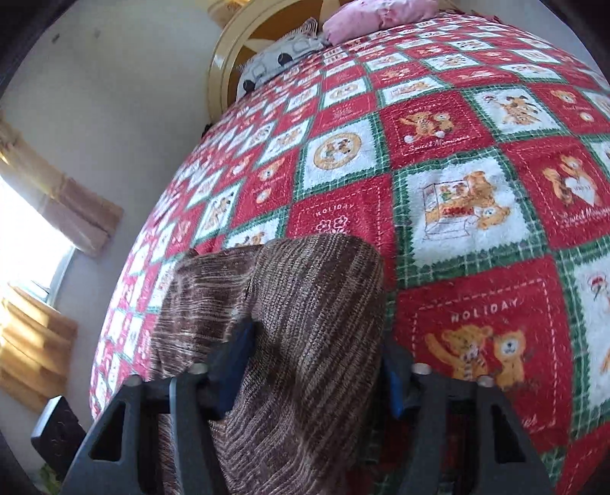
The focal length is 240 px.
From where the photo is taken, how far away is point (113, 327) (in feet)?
1.498

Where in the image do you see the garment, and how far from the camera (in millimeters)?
(305,304), 101 millimeters

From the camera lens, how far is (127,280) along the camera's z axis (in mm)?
533

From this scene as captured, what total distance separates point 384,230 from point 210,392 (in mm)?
128

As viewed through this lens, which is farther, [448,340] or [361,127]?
[361,127]

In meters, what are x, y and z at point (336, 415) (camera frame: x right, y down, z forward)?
(0.012, 0.062, 0.079)

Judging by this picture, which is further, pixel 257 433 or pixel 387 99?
pixel 387 99

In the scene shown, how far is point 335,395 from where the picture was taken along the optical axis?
0.082m

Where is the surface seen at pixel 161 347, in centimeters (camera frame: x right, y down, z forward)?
(-12.5, 7.5, 16.4)

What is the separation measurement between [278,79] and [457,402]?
1.131 meters

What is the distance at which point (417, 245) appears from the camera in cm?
12.4

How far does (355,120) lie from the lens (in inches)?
8.99

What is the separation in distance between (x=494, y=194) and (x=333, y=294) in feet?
0.384

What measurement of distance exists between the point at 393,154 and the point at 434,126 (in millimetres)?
52

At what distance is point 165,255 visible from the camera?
14.53 inches

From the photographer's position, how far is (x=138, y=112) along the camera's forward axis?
50.76 inches

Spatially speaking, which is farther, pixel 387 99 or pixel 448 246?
pixel 387 99

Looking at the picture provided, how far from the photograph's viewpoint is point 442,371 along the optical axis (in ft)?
0.273
